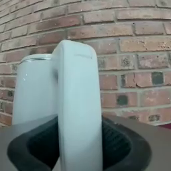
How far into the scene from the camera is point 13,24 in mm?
374

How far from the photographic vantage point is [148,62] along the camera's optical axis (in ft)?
0.95

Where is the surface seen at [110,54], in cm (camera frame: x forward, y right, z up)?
(30.9, 8.2, 9.8)

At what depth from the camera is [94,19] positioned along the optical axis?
0.31 metres

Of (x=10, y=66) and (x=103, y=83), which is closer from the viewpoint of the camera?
(x=103, y=83)

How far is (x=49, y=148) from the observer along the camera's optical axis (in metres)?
0.09

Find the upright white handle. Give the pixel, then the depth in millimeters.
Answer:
(77,109), 94 millimeters

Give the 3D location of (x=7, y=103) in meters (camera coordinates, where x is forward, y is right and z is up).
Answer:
(0.386, -0.348, -0.096)

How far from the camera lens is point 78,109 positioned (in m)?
0.09

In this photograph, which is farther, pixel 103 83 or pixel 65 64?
pixel 103 83

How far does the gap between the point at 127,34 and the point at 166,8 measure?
0.22 meters

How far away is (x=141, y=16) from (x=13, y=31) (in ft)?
1.89

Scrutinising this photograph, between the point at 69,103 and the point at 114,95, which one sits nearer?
the point at 69,103

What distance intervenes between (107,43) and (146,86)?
0.19 meters

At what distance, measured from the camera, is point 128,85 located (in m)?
0.30

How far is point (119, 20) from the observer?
0.974ft

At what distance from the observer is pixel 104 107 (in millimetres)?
318

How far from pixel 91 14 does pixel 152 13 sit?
235 millimetres
